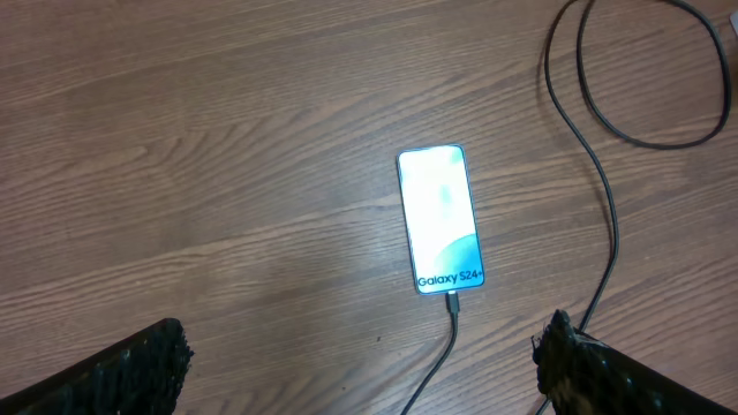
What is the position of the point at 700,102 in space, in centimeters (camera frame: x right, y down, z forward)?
(40.3, -13.0, 45.3)

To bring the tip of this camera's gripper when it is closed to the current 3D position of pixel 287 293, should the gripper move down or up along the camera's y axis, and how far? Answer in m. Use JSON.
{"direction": "down", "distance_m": 0.056}

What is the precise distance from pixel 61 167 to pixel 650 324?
2.199 feet

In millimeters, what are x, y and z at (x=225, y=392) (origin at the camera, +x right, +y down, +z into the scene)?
(-148, 188, 380)

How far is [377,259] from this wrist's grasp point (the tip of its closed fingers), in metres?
0.312

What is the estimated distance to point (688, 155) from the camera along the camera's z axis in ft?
1.453

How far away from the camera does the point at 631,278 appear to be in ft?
1.379

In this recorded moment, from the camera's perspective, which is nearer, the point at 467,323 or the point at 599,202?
the point at 467,323

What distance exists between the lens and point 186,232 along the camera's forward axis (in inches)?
15.69

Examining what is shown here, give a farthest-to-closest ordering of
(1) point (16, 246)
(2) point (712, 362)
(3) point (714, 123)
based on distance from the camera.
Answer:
(3) point (714, 123) → (2) point (712, 362) → (1) point (16, 246)

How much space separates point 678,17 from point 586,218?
0.950 ft

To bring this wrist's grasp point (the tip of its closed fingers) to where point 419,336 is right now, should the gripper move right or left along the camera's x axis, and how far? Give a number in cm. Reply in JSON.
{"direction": "right", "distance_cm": 5.3}

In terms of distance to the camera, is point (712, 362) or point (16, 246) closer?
point (16, 246)

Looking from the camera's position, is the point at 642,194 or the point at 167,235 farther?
the point at 642,194

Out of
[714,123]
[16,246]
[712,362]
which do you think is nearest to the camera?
[16,246]

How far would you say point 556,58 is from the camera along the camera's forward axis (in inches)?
17.70

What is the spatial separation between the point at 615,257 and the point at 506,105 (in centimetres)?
21.1

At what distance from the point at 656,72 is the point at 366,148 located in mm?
371

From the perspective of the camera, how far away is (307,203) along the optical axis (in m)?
0.410

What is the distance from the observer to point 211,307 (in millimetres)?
390

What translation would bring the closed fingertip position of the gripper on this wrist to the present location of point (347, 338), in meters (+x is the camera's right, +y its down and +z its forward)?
(-0.023, 0.103, 0.299)

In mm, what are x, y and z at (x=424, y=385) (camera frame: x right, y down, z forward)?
(57, 186, 392)

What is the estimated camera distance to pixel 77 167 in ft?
1.317

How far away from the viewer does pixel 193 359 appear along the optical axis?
0.383m

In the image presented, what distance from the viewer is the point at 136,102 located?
0.414m

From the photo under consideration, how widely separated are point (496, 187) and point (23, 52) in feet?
1.807

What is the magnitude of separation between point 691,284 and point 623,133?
189 mm
